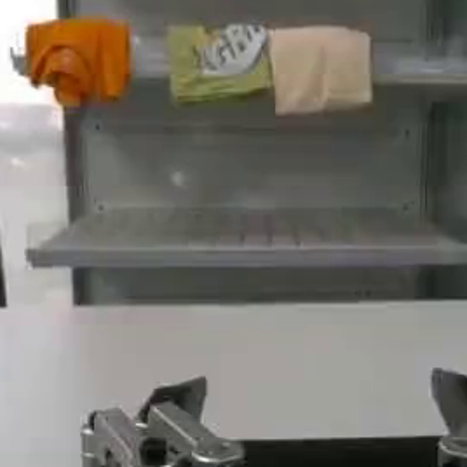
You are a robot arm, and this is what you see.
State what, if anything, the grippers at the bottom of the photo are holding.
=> The grippers don't appear to be holding anything.
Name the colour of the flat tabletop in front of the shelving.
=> White
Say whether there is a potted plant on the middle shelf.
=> No
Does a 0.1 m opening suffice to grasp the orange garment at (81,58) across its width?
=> No
